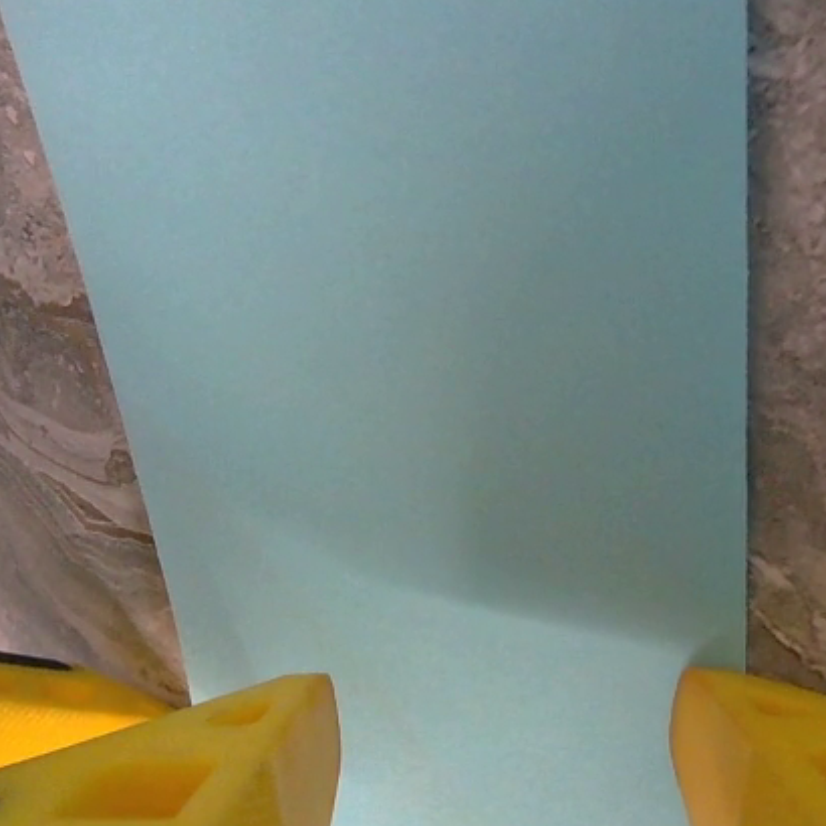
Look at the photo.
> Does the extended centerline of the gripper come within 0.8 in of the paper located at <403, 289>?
no
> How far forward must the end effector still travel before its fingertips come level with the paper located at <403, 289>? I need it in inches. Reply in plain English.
Something like 0.9 in.
